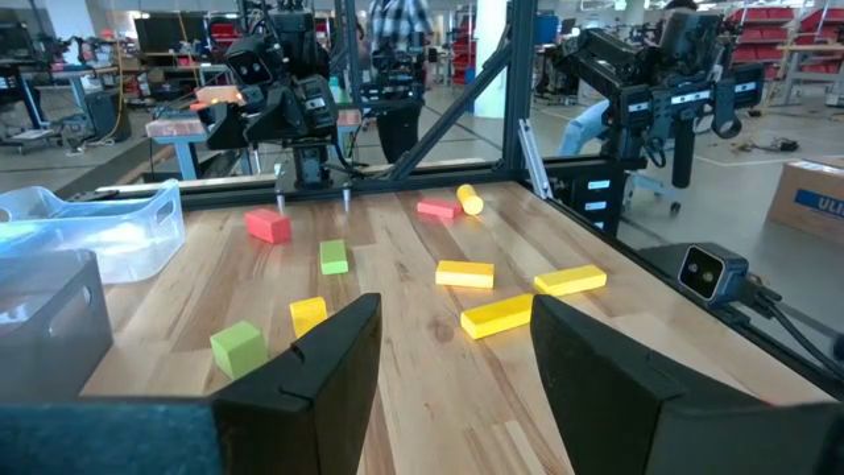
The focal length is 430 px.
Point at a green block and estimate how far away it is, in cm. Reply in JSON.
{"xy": [239, 345], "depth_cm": 33.2}
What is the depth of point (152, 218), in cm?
47.8
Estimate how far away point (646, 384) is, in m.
0.064
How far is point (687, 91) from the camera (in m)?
0.729
